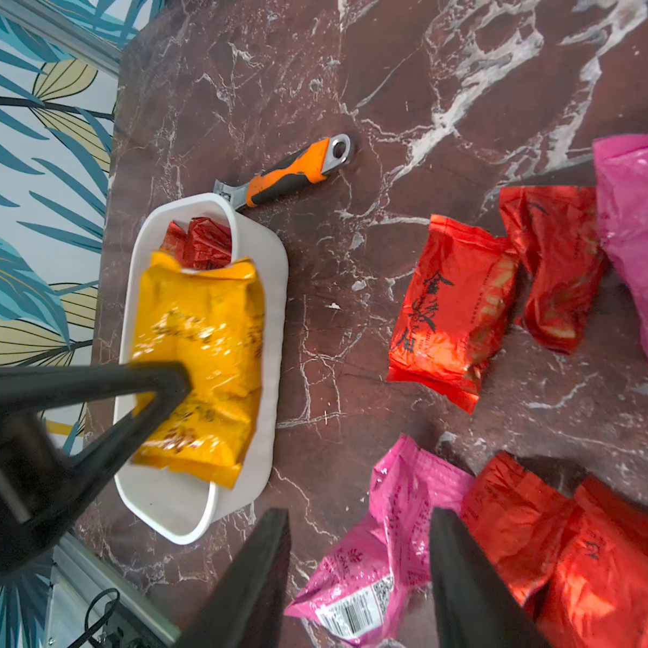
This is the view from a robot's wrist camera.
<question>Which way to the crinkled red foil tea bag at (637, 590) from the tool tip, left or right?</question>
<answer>right</answer>
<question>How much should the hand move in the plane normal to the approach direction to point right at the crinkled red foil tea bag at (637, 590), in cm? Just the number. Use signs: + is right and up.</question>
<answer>(11.0, -6.6)</answer>
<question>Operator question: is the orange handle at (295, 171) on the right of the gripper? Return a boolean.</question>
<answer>False</answer>
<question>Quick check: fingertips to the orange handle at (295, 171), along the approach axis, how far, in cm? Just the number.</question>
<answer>25.4</answer>
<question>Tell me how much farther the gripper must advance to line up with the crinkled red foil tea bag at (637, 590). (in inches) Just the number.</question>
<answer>0.9</answer>
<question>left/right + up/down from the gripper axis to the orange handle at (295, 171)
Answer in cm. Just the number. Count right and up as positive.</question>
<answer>(-5.2, 5.5)</answer>
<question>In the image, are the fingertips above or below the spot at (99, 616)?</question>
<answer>Above</answer>
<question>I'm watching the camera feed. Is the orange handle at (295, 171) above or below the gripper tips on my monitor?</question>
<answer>Above</answer>
